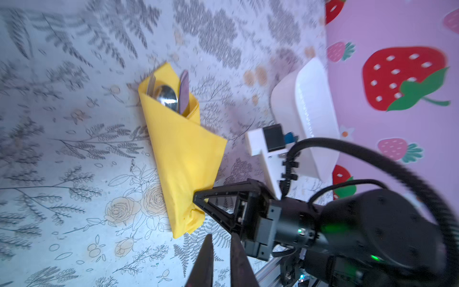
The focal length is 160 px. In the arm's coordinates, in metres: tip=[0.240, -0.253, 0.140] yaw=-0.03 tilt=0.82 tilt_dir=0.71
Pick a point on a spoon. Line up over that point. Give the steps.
Spoon: at (165, 95)
Going straight down, the gripper lands at: (153, 200)
Error right in the image ~ 0.008 m
Error up in the image ~ 0.121 m
Image right, in the arm's axes = (cos(yaw), sin(yaw)) = (cos(-0.03), sin(-0.03)) = (1.000, -0.030)
Image up, in the arm's axes = (-sin(yaw), cos(yaw)) = (0.030, 1.000)
Move = error right * image right + error up * image up = 0.008 * (1.000, -0.030) + 0.121 * (0.030, 1.000) = (0.012, 0.121) m
New position = tip + move = (0.240, -0.253) + (0.012, 0.121) = (0.252, -0.132) m
Distance to move = sqrt(0.012**2 + 0.121**2) = 0.122 m
Lined up before the move (within 0.02 m)? 0.122 >= 0.02, so no
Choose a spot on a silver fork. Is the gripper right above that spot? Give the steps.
Silver fork: at (150, 88)
Going straight down, the gripper lands at: (153, 200)
Error right in the image ~ -0.008 m
Error up in the image ~ 0.127 m
Image right, in the arm's axes = (cos(yaw), sin(yaw)) = (cos(-0.03), sin(-0.03)) = (1.000, -0.030)
Image up, in the arm's axes = (-sin(yaw), cos(yaw)) = (0.030, 1.000)
Move = error right * image right + error up * image up = -0.008 * (1.000, -0.030) + 0.127 * (0.030, 1.000) = (-0.004, 0.127) m
New position = tip + move = (0.240, -0.253) + (-0.004, 0.127) = (0.236, -0.126) m
Distance to move = sqrt((-0.004)**2 + 0.127**2) = 0.127 m
Lined up (within 0.02 m)? 0.127 >= 0.02, so no
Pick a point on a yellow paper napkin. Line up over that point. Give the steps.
Yellow paper napkin: at (188, 150)
Going straight down, the gripper lands at: (153, 200)
Error right in the image ~ 0.040 m
Error up in the image ~ 0.058 m
Image right, in the arm's axes = (cos(yaw), sin(yaw)) = (cos(-0.03), sin(-0.03)) = (1.000, -0.030)
Image up, in the arm's axes = (-sin(yaw), cos(yaw)) = (0.030, 1.000)
Move = error right * image right + error up * image up = 0.040 * (1.000, -0.030) + 0.058 * (0.030, 1.000) = (0.042, 0.057) m
New position = tip + move = (0.240, -0.253) + (0.042, 0.057) = (0.282, -0.196) m
Distance to move = sqrt(0.042**2 + 0.057**2) = 0.071 m
Lined up before the move (within 0.02 m)? 0.071 >= 0.02, so no
